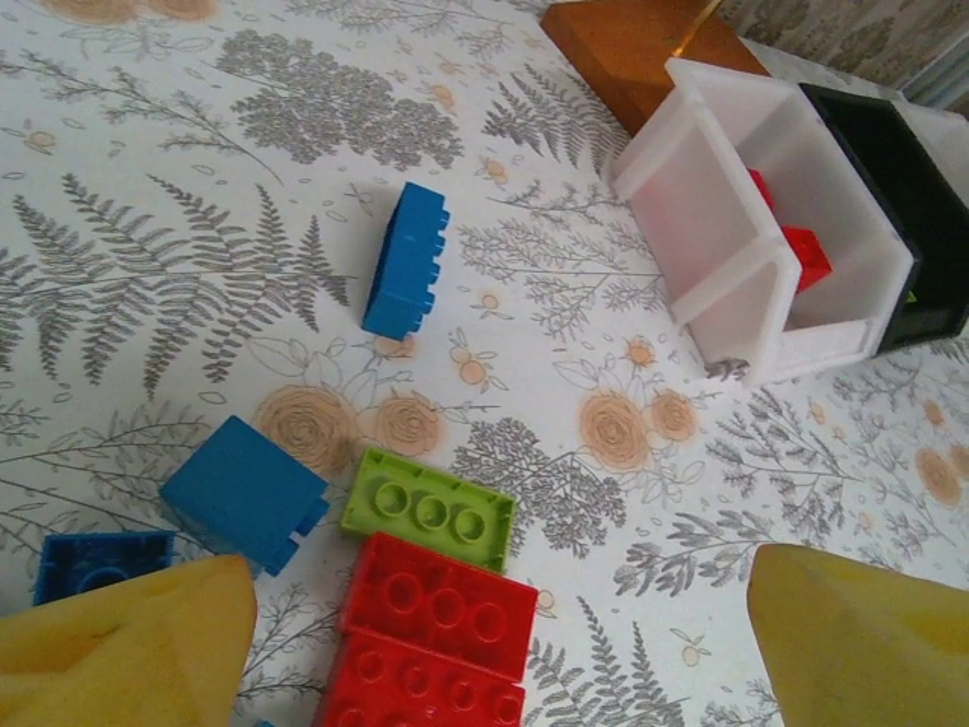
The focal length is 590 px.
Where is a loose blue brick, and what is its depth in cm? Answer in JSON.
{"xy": [406, 261], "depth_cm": 24.5}
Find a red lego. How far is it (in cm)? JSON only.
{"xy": [439, 599], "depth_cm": 20.1}
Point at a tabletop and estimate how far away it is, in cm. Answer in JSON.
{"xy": [152, 182], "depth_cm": 24.7}
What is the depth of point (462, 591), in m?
0.205
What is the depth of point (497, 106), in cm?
36.9
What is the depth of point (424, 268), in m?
0.248
